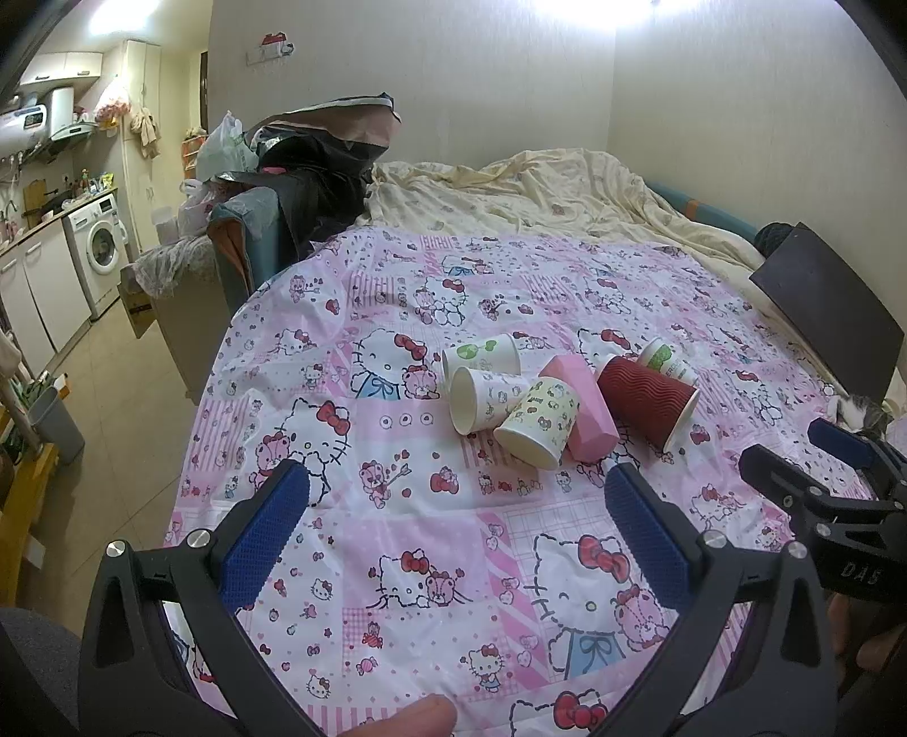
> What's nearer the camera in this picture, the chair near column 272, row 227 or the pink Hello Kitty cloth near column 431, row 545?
the pink Hello Kitty cloth
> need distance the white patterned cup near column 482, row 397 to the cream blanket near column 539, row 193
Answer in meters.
about 1.240 meters
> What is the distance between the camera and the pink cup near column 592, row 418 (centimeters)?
about 33.3 centimeters
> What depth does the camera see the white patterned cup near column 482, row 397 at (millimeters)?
about 334 millimeters
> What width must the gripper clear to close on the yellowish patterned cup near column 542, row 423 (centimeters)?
about 8.2 centimeters
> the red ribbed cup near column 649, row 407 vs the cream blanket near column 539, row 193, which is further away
the cream blanket
